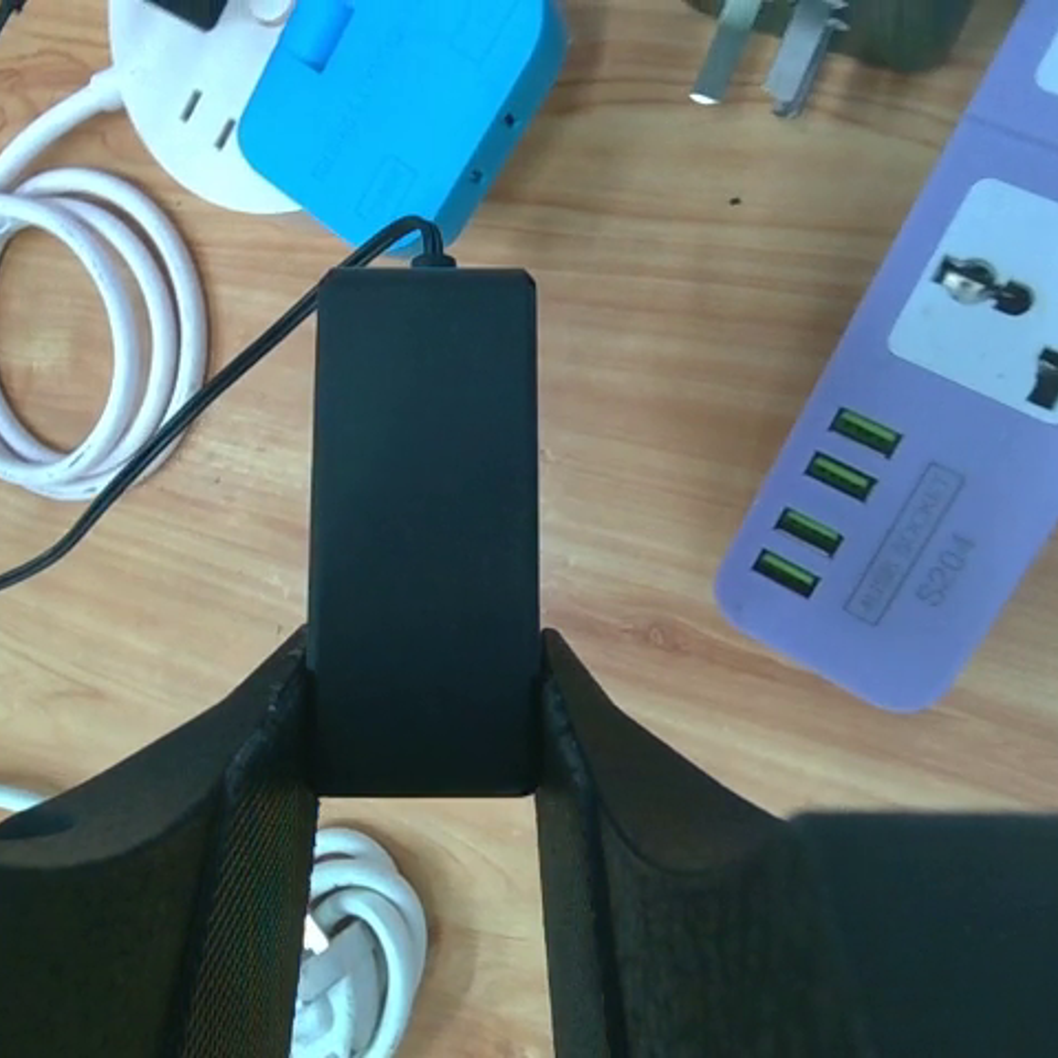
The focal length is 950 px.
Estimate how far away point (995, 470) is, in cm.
17.1
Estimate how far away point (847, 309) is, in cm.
20.5
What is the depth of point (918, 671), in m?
0.181
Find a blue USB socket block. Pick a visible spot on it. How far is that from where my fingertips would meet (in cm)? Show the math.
Where the fingertips would meet: pixel (431, 648), depth ≈ 14.9 cm
Blue USB socket block: pixel (404, 87), depth ≈ 19.1 cm
Ahead = object depth - fingertip depth = 19.1 - 14.9 = 4.2 cm
Right of the fingertips ≈ -0.7 cm
Down from the fingertips ≈ -10.8 cm
Straight-line distance = sqrt(ahead^2 + right^2 + down^2) = sqrt(4.2^2 + (-0.7)^2 + (-10.8)^2) = 11.6 cm
